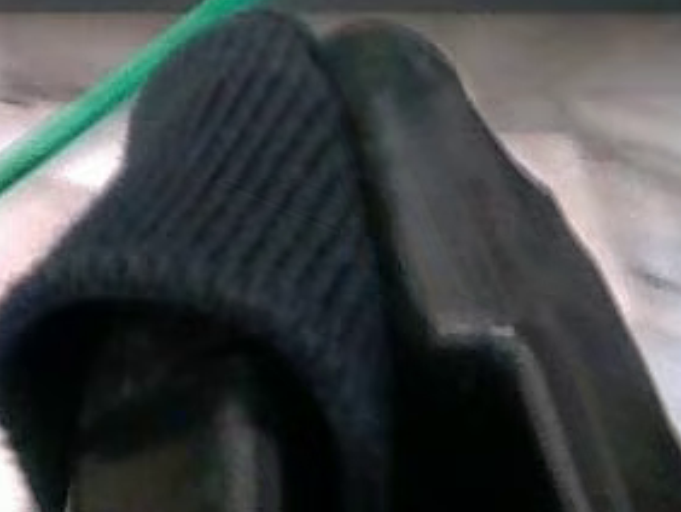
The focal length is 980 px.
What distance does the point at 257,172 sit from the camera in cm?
7.0

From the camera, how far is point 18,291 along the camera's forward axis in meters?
0.074

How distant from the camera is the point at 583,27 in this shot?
0.906 m

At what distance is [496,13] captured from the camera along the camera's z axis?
2.839 ft

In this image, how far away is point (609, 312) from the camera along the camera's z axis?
0.084m

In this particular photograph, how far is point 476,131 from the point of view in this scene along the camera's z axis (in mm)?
81

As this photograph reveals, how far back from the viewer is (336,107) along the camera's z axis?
76 mm

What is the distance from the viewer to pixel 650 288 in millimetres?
1051

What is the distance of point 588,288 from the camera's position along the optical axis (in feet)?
0.270
